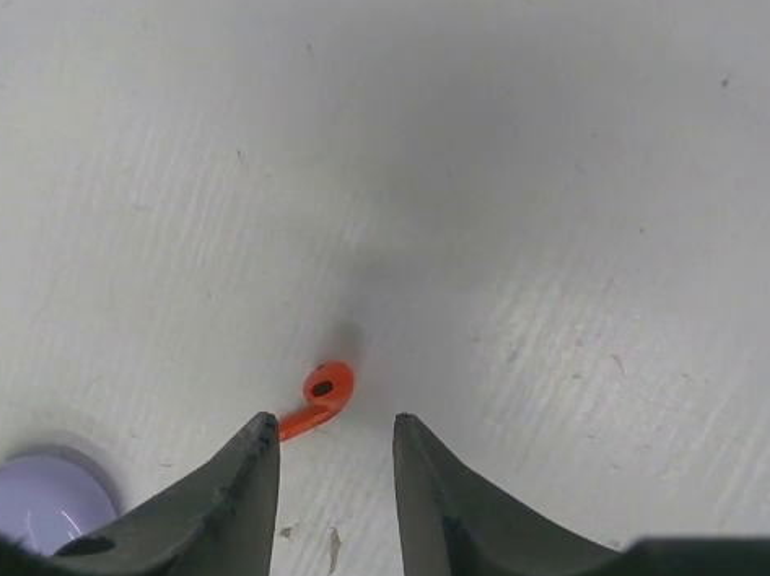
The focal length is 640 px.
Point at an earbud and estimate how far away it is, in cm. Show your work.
Location: (331, 383)
Edges: (301, 433), (343, 363)
Size in the image = √((343 - 301)² + (433 - 363)²) = 82 px
Real size ≈ 2.5 cm
Depth = focal length · real size / size in the image = 640 · 2.5 / 82 = 19.5 cm
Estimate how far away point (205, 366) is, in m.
0.198
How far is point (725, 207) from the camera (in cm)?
17.0
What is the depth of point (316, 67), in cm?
17.9
